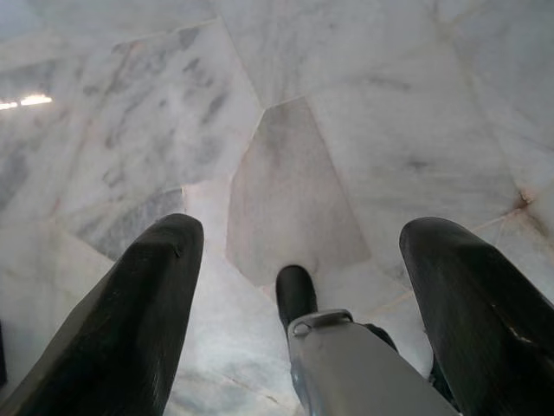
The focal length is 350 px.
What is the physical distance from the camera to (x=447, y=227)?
9.0 cm

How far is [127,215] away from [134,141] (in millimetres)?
145

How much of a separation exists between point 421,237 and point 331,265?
22.66 inches

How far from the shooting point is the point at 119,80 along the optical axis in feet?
2.300

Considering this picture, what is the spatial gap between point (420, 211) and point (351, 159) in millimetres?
164

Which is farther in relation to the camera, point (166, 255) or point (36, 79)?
point (36, 79)

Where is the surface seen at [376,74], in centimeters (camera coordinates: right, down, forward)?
(19.0, -26.7, 69.9)

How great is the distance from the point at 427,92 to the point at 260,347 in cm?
58.9

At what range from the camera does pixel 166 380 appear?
0.071 m

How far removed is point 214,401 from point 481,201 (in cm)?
62.7

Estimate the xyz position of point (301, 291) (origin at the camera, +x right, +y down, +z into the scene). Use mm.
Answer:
(37, 145, 614)

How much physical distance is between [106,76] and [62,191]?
24.5cm

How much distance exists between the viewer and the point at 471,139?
0.685 m

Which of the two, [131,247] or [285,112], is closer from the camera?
[131,247]

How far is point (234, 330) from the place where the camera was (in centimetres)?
64.8

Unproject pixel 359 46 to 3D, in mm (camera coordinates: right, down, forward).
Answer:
(159, -326, 705)

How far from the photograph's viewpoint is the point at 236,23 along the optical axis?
2.326ft

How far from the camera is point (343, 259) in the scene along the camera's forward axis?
65.9 cm

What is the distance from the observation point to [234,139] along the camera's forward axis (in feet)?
2.247

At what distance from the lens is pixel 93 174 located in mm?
685

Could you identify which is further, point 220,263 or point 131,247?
point 220,263
